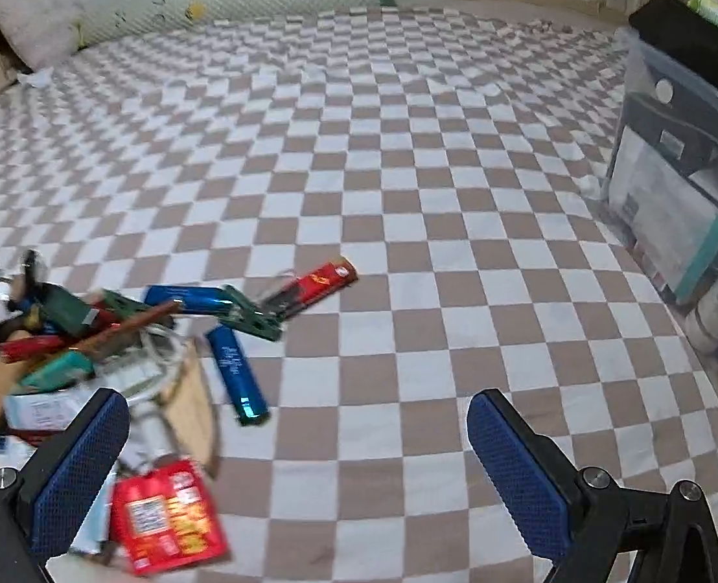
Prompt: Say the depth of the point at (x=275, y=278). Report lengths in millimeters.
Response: approx. 326 mm

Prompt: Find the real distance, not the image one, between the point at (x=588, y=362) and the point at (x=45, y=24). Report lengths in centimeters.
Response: approx. 131.3 cm

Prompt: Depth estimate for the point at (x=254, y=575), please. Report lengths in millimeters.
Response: approx. 182 mm

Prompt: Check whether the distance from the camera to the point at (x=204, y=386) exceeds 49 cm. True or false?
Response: false

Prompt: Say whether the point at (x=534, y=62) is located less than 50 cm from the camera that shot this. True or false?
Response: false

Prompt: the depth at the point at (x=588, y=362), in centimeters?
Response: approx. 27.3 cm

